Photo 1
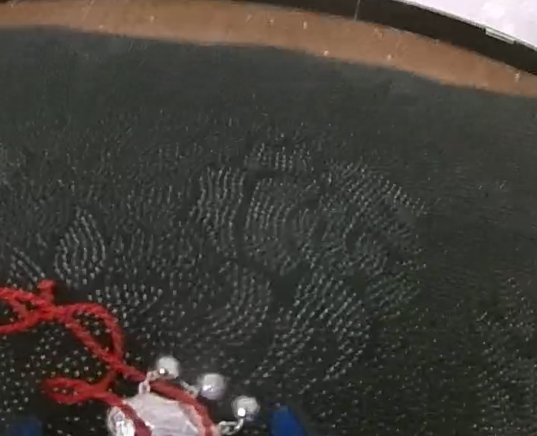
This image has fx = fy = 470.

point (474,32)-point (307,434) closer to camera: point (307,434)
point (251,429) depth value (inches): 5
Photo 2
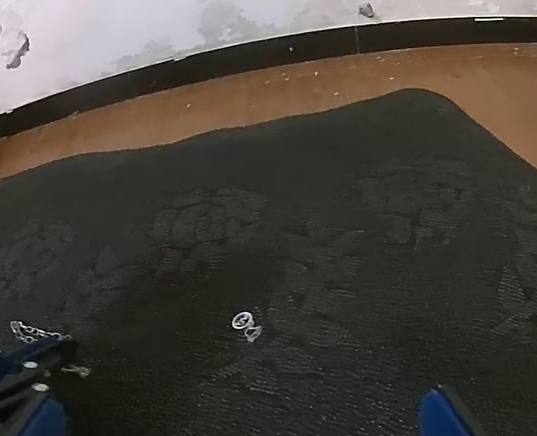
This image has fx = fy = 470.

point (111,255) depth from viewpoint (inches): 14
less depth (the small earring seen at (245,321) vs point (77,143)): small earring seen at (245,321)
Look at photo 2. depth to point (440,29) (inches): 59
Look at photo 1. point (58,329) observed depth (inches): 5
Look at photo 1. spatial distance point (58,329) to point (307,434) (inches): 3
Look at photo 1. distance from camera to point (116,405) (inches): 4
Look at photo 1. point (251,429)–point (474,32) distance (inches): 63
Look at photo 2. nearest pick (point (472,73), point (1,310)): point (1,310)
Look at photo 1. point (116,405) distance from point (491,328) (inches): 5
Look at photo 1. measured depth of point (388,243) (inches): 7
